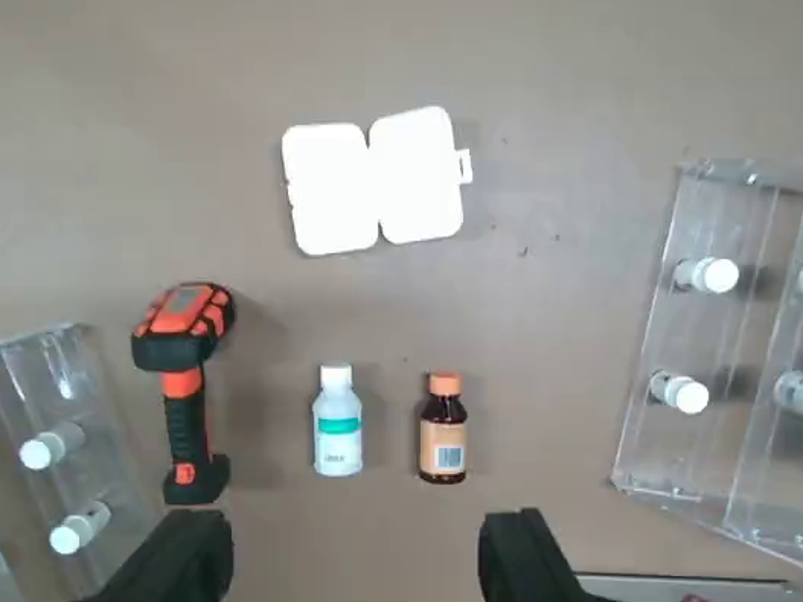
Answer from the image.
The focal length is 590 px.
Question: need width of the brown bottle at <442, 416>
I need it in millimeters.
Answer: 39

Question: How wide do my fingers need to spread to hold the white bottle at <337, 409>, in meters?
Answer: 0.042

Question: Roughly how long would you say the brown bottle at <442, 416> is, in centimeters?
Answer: 10.1

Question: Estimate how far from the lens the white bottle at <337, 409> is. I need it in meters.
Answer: 0.534

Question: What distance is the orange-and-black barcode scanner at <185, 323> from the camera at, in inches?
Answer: 18.9

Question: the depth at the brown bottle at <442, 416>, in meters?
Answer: 0.536

